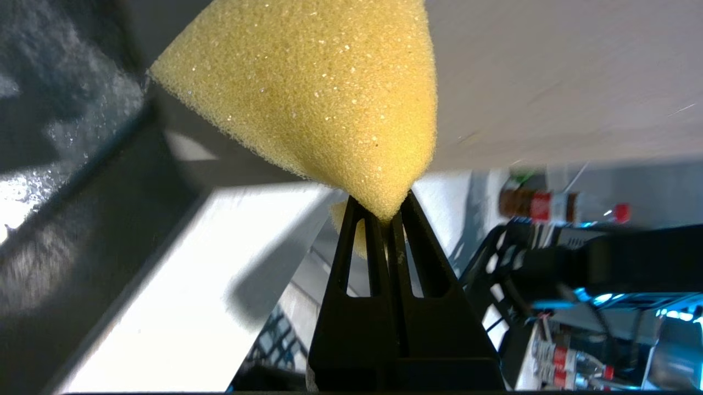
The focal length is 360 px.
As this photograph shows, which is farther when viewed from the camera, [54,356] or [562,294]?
[562,294]

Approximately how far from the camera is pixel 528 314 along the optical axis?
1.534ft

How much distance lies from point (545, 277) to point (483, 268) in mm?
75

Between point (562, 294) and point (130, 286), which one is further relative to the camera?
point (562, 294)

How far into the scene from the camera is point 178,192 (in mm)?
230

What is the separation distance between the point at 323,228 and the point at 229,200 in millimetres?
98

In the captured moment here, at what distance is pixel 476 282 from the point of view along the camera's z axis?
479 millimetres

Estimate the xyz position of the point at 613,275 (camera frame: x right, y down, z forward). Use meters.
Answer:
(0.284, 0.080, 0.388)

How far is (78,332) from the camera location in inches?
7.56

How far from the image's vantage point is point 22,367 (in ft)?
0.585

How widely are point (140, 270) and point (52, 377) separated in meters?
0.064

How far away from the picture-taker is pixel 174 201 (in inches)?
9.00

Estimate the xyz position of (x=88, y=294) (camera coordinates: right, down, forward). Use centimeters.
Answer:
(-14.7, 5.1, 19.7)

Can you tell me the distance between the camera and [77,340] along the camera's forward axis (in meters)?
0.191

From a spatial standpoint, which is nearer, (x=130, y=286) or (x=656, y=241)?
(x=130, y=286)

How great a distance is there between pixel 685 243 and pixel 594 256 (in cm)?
8.0

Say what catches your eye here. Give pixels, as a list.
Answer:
- sponge [324, 93]

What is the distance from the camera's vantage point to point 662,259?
0.361 meters
